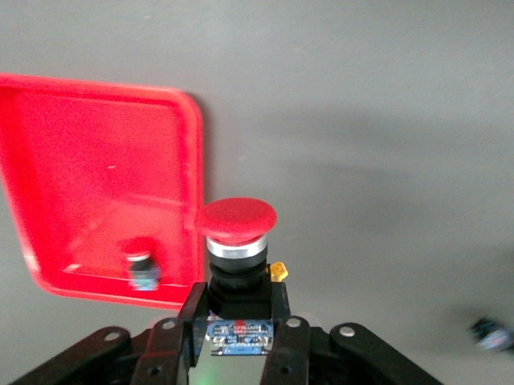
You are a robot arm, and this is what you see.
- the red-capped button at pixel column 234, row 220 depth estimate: 0.136 metres
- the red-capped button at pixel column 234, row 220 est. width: 0.036 metres
